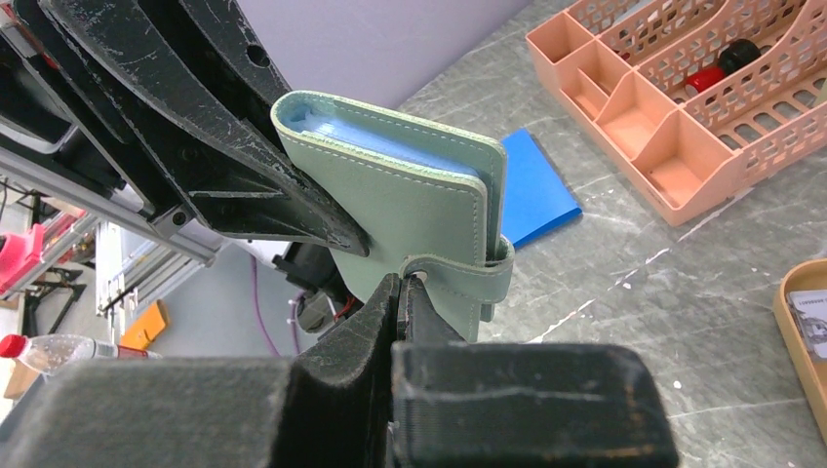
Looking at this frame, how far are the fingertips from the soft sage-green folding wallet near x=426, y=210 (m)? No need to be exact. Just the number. 0.03
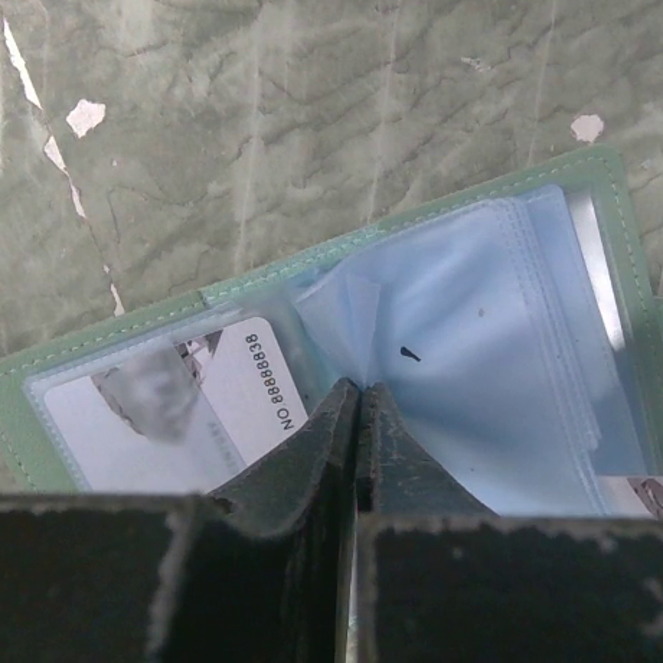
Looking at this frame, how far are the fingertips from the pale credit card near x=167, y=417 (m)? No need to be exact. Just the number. 0.05
